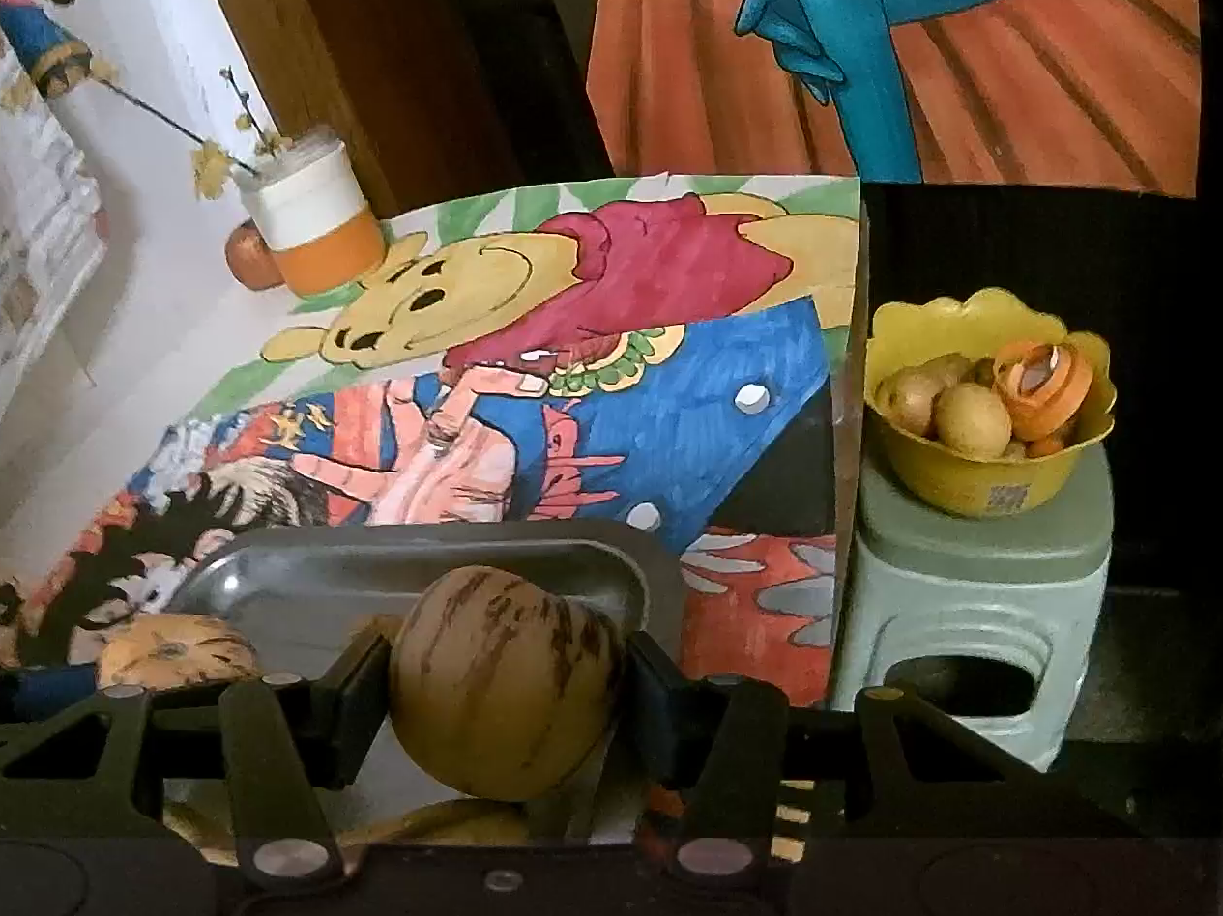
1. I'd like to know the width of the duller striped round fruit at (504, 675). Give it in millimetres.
40 mm
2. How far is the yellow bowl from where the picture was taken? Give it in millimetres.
518 mm
